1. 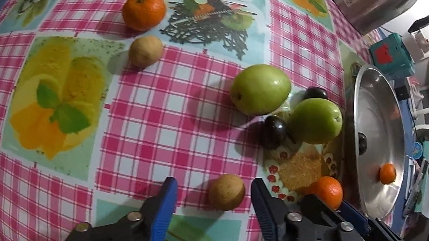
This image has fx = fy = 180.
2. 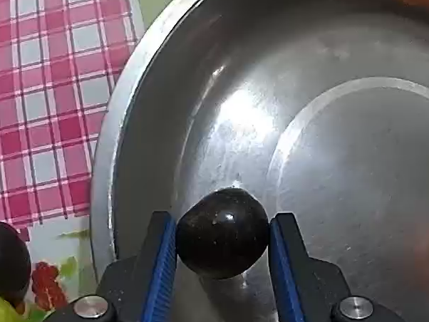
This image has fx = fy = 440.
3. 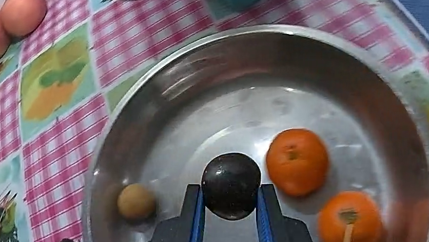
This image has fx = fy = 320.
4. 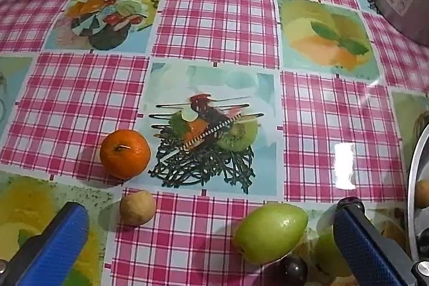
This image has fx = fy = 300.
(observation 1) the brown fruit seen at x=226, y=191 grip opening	2.6 cm
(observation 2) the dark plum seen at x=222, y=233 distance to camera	10.9 cm
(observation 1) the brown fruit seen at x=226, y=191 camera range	11.5 cm
